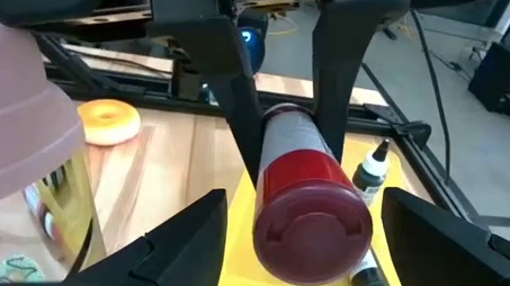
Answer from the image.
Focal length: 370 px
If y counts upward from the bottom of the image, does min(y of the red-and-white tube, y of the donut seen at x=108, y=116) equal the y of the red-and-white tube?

Yes

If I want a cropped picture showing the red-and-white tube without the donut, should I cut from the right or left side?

Left

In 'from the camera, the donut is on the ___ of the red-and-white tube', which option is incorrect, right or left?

Right

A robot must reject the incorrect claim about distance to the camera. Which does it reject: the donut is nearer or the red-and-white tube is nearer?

The donut is nearer

